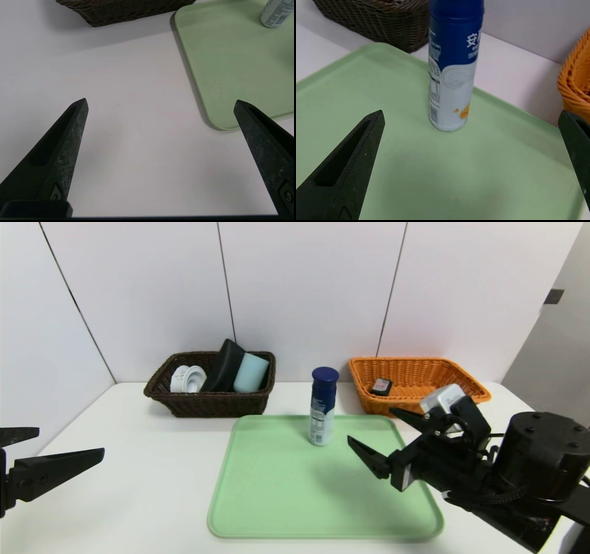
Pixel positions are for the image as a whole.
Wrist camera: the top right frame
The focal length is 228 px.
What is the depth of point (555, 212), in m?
0.237
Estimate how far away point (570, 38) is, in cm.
36.8
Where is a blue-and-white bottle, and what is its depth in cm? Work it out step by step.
Location: (453, 66)
Edge pixels: (428, 65), (476, 66)
Apparent span = √((476 - 428)² + (66 - 65)²) = 48 px
Real span ≈ 4.7 cm
Distance = focal length × real span / apparent span = 228 × 4.7 / 48 = 22.3 cm
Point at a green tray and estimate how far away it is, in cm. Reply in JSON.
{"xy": [330, 115], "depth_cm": 29.7}
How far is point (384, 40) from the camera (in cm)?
38.8
